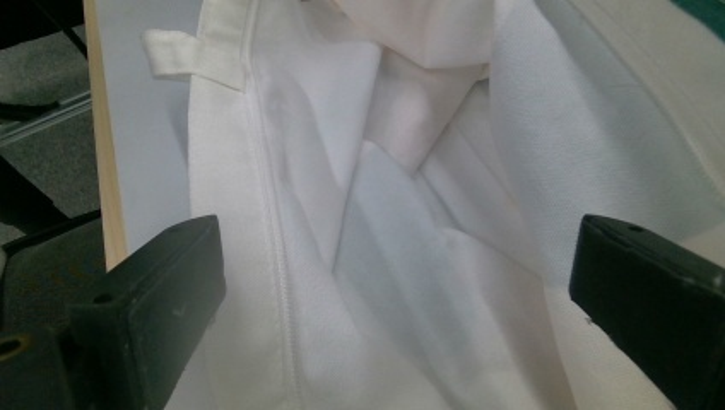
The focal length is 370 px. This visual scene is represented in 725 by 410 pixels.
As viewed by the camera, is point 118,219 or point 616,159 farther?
point 118,219

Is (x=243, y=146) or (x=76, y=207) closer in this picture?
(x=243, y=146)

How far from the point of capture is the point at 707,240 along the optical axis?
9.7 cm

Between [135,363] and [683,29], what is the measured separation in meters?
0.157

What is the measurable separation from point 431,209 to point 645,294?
0.133m

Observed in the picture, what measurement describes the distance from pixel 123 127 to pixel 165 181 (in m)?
0.068

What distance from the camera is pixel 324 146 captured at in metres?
0.209

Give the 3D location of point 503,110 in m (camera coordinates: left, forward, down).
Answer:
(-0.057, 0.149, -0.038)

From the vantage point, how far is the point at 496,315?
0.174 meters

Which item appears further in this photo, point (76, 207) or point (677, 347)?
point (76, 207)

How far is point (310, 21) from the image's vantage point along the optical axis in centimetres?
24.3

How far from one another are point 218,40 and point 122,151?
0.128 metres

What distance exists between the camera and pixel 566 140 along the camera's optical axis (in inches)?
5.34

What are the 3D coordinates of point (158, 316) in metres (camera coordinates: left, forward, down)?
(0.035, 0.063, 0.019)

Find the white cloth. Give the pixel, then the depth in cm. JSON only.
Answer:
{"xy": [411, 171], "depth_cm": 21.3}

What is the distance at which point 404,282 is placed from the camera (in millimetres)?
181

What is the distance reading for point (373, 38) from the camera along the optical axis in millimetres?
236

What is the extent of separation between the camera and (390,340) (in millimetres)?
171
